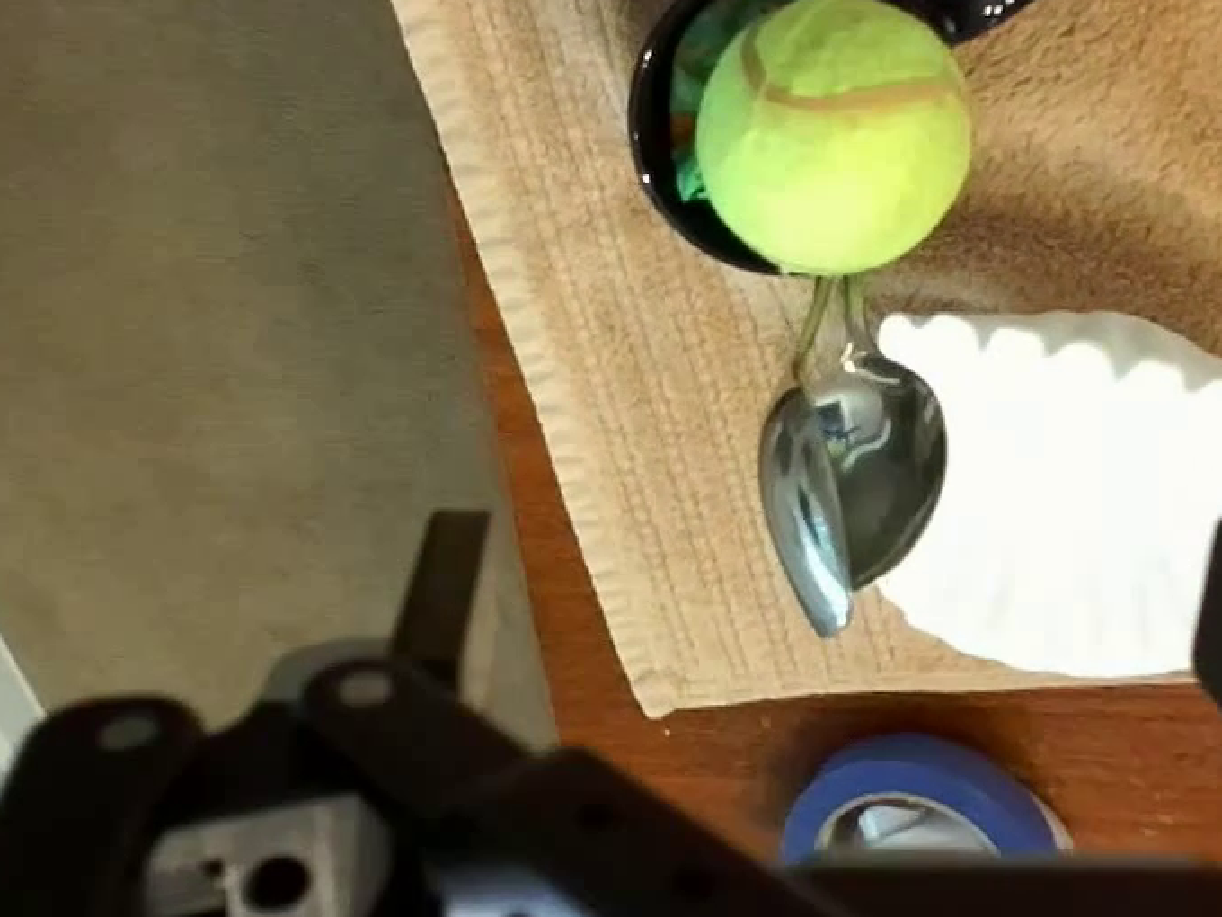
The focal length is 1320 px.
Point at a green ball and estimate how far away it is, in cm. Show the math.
Pixel: (836, 124)
Opposite edges: (702, 164), (966, 102)
Apparent size = sqrt((966 - 702)**2 + (164 - 102)**2) = 271 px
True size ~ 5.9 cm
Depth = focal length * true size / apparent size = 1320 * 5.9 / 271 = 28.7 cm
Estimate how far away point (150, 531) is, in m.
1.630
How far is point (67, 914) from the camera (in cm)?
8.7
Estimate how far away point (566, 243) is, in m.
0.454
